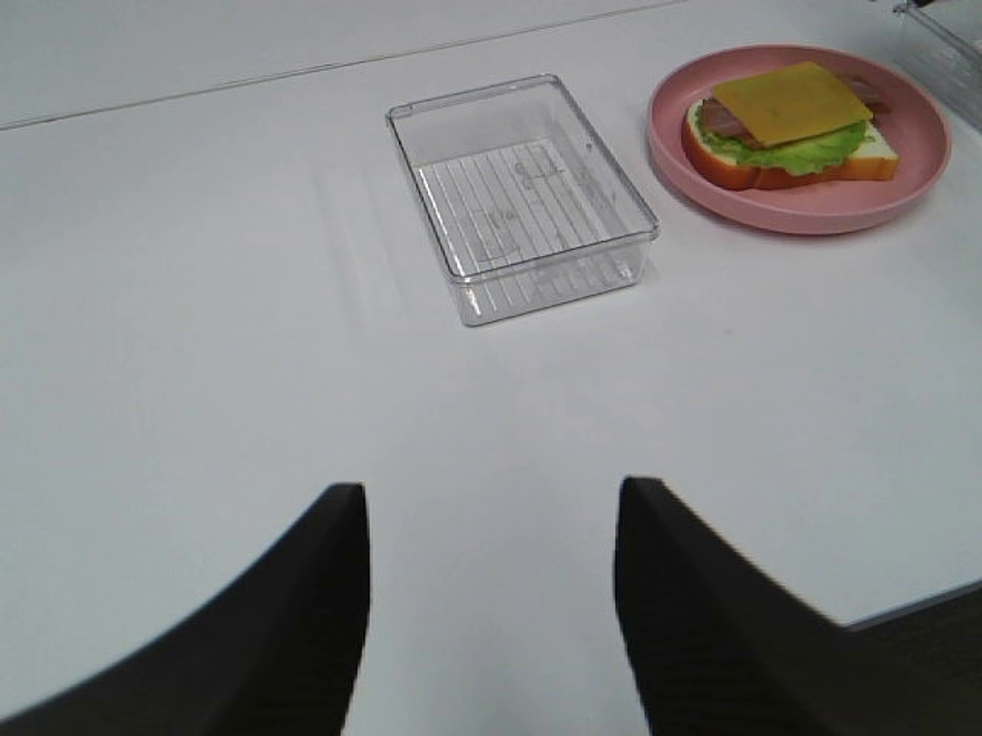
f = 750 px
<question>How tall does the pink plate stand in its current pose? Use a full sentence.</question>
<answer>As it sits, the pink plate is 2.9 centimetres tall.</answer>
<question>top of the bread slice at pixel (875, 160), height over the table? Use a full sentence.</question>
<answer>Measured up from the table, the highest point of the bread slice at pixel (875, 160) is at 2.5 centimetres.</answer>
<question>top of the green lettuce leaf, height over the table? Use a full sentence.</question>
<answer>Measured up from the table, the highest point of the green lettuce leaf is at 3.0 centimetres.</answer>
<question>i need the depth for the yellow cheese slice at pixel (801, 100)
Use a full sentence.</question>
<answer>From the lens, the yellow cheese slice at pixel (801, 100) is about 55.6 centimetres away.</answer>
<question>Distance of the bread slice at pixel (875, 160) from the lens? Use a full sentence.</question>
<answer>The estimated depth of the bread slice at pixel (875, 160) from the camera is 53.0 centimetres.</answer>
